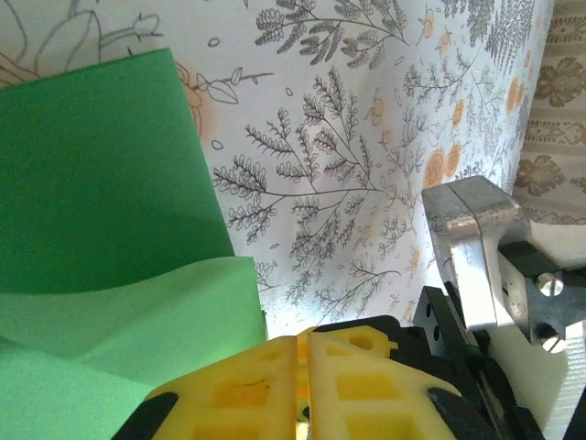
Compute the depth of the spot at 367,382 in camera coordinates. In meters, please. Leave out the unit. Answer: 0.072
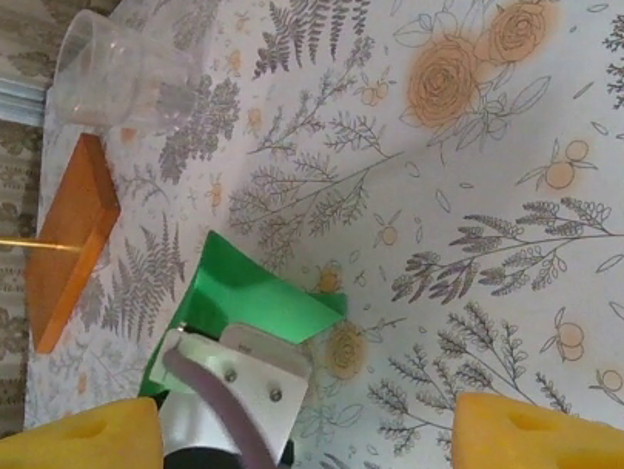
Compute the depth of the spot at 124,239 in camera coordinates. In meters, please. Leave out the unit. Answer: 0.543
